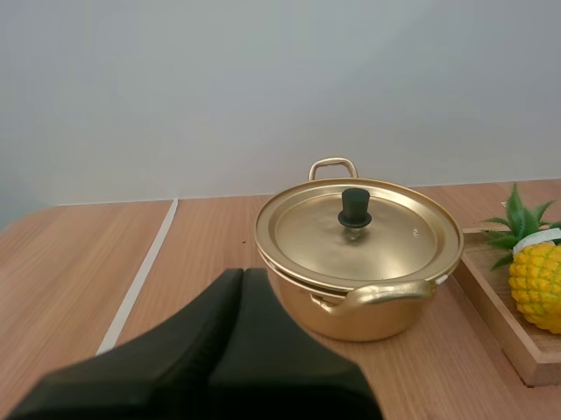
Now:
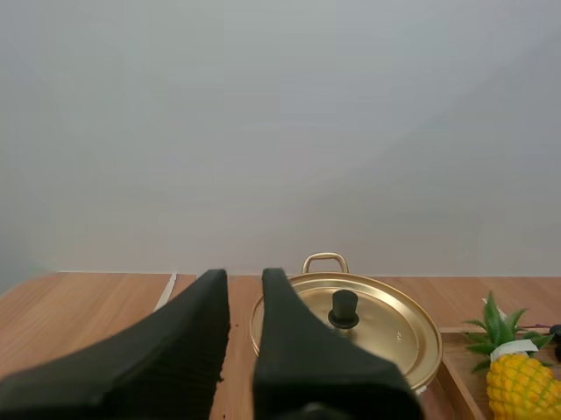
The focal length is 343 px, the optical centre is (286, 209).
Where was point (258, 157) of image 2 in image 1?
[251, 61]
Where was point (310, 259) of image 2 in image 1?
[316, 166]
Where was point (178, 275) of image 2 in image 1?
[180, 200]
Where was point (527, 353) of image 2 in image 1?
[553, 241]
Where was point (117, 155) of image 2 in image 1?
[95, 70]
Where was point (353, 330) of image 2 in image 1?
[365, 228]
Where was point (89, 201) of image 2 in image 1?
[75, 127]
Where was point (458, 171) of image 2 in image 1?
[478, 62]
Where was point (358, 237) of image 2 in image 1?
[366, 146]
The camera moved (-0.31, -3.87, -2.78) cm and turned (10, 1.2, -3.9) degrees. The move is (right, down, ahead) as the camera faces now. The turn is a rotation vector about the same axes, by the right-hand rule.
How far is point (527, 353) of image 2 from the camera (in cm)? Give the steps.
In image 1: (553, 241)
Lens distortion: small
With the camera's turn undone = (553, 241) rotated by (-10, -1.2, 3.9) degrees = (546, 320)
Parallax in y = 320 - 353 = -33 px
Pixels from centre = 320 - 209 = 111 px
Depth = (focal length * move down - pixels from centre * move ahead) / parallax = (343 * (-3.87) - 111 * (-2.78)) / (-33) = (-1327.41 - (-308.58)) / (-33) = -1018.83 / (-33) = 30.9 cm
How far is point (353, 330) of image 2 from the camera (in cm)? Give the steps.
In image 1: (365, 228)
Lens distortion: small
With the camera's turn undone = (365, 228) rotated by (-10, -1.2, 3.9) degrees = (356, 294)
Parallax in y = 294 - 330 = -36 px
Pixels from centre = 294 - 209 = 85 px
Depth = (focal length * move down - pixels from centre * move ahead) / parallax = (343 * (-3.87) - 85 * (-2.78)) / (-36) = (-1327.41 - (-236.3)) / (-36) = -1091.11 / (-36) = 30.3 cm
